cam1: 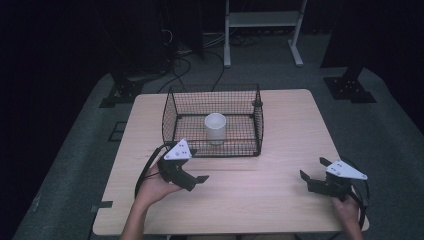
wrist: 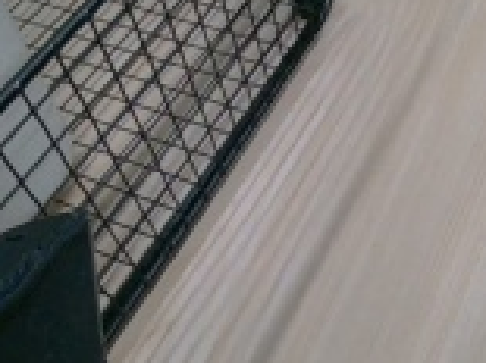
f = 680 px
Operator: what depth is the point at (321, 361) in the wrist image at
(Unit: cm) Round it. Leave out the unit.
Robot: 22
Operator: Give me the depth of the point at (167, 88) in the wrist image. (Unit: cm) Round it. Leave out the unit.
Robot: 30
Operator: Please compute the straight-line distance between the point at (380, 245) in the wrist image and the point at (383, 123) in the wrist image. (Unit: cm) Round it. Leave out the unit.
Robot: 6
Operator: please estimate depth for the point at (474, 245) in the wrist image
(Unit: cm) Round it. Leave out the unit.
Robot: 23
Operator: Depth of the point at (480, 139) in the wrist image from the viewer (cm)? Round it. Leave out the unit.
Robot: 26
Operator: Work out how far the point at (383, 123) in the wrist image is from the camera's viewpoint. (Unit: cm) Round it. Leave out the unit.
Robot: 27
